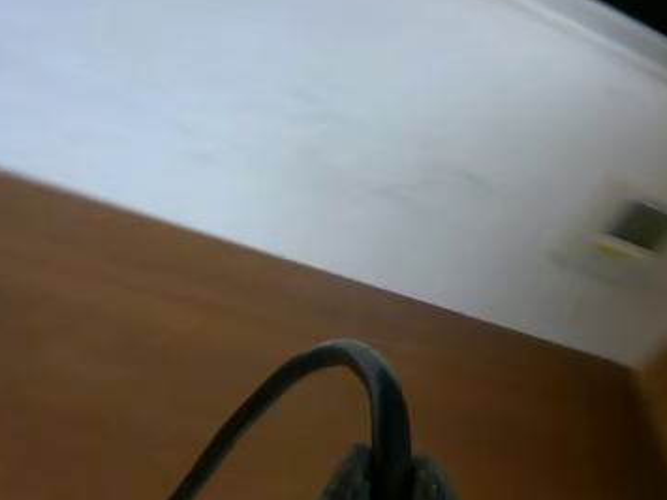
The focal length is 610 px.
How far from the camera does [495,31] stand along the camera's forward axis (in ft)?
1.84

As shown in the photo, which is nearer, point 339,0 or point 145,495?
point 145,495

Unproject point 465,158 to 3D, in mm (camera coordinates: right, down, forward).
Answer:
(141, -97, 643)

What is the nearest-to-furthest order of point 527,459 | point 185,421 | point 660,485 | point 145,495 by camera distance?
1. point 145,495
2. point 185,421
3. point 527,459
4. point 660,485

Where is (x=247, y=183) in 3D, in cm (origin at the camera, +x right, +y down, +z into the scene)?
(-9.1, -7.2, 67.5)

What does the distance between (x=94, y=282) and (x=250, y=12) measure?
0.29m

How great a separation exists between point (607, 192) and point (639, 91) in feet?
0.39

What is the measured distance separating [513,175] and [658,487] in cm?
41.7

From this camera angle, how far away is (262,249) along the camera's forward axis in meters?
0.73

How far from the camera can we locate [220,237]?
725mm

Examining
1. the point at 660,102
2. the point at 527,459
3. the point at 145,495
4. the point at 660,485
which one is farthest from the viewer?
the point at 660,485

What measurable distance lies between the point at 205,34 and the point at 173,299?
0.26m

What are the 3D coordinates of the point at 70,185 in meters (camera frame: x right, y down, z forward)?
(-0.279, -0.069, 0.685)

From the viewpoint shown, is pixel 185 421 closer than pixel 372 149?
Yes

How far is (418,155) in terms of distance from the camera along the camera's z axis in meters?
0.64

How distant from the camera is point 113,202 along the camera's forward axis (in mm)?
697

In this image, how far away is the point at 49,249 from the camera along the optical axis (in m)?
0.62

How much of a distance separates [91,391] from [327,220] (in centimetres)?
30.2

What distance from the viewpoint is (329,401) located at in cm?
61.2

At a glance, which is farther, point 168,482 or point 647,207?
point 647,207

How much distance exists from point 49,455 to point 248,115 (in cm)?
34.9

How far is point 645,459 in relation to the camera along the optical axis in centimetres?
72.1

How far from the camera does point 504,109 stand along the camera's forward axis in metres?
0.61
